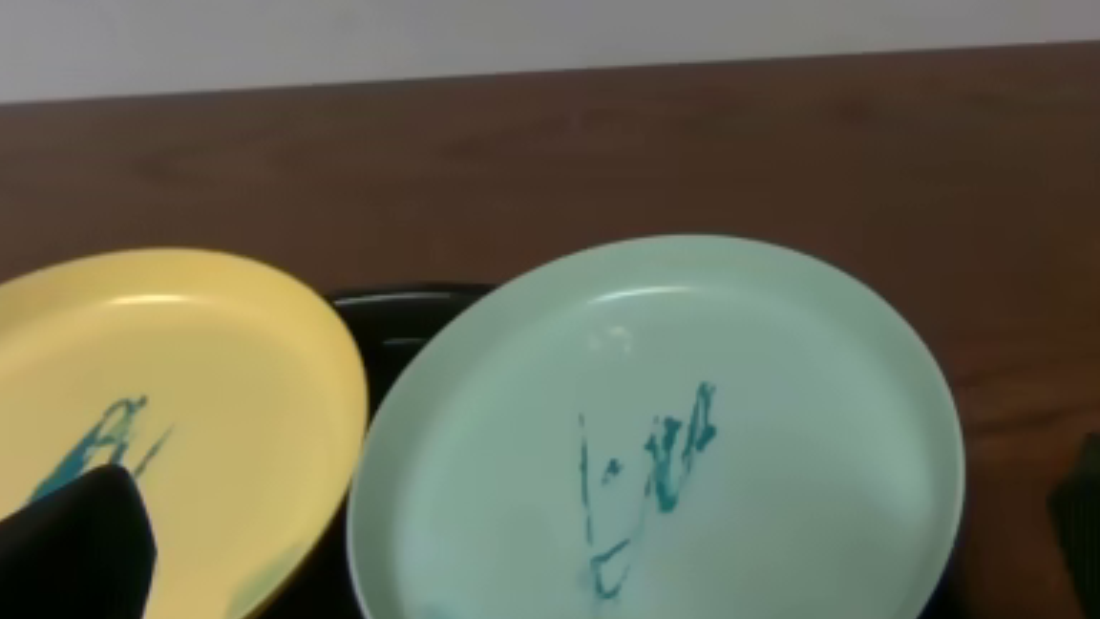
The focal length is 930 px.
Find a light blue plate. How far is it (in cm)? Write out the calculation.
Position in the image: (660, 482)
Edge pixels: (356, 472), (961, 472)
Size in pixels = 961 - 356 = 605 px
Real size ≈ 17.7 cm
Distance = focal length × real size / size in pixels = 930 × 17.7 / 605 = 27.2 cm
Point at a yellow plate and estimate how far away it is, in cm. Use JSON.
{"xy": [158, 362], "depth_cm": 34.4}
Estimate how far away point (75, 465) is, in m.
0.309
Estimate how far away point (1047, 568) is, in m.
0.270
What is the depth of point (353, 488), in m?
0.283
